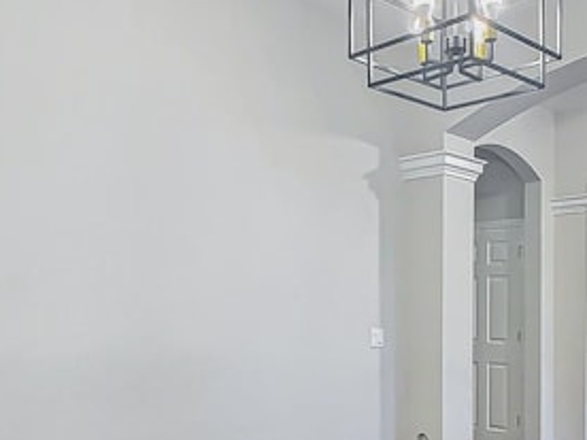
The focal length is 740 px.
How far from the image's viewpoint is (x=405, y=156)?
5031 millimetres

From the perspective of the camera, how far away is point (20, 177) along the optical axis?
3.34m

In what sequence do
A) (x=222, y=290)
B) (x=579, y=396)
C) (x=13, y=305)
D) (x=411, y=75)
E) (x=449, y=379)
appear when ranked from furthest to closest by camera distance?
(x=579, y=396) → (x=449, y=379) → (x=222, y=290) → (x=13, y=305) → (x=411, y=75)

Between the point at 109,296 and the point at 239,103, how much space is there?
4.29 feet

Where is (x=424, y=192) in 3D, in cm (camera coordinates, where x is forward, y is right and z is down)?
(497, 88, -17)

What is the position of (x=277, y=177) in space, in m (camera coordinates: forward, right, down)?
(4.31, -0.08, -0.22)

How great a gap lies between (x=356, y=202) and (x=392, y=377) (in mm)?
1168

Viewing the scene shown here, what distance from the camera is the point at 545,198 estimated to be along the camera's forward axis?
6416 mm

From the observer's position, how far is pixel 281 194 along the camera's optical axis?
4.32 metres

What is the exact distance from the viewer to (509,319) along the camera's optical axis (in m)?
6.55

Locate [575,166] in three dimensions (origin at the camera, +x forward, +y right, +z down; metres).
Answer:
(6.35, 2.43, -0.45)

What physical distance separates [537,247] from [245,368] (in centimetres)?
339

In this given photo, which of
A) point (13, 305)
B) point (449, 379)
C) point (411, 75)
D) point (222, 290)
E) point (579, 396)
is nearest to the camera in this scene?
point (411, 75)

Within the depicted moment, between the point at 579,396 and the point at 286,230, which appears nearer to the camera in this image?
the point at 286,230

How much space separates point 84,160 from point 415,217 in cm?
230

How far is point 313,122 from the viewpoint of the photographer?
456 cm

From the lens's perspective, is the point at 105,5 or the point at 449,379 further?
the point at 449,379

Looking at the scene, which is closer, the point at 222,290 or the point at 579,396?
the point at 222,290

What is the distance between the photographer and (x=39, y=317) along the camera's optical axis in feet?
10.8

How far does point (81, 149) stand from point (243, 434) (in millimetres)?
1661

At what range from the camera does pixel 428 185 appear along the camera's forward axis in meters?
4.95

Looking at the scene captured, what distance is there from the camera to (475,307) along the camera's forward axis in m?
6.81

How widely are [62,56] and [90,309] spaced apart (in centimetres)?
112
